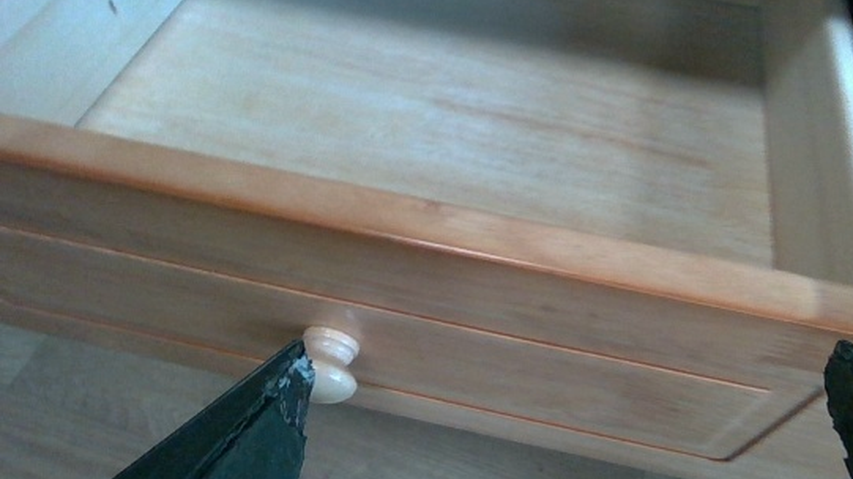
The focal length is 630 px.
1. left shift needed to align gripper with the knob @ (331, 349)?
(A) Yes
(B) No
A
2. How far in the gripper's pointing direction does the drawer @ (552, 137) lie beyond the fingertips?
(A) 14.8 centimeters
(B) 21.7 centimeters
B
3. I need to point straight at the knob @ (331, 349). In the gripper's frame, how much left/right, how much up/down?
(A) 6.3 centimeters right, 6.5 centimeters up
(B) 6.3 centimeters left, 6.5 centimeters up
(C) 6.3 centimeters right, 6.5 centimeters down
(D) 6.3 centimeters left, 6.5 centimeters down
D
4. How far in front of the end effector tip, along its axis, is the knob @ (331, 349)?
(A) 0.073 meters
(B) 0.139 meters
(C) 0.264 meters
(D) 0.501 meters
A
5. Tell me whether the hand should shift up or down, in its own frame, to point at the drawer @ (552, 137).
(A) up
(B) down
B
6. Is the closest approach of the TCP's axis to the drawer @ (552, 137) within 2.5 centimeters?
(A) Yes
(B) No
B
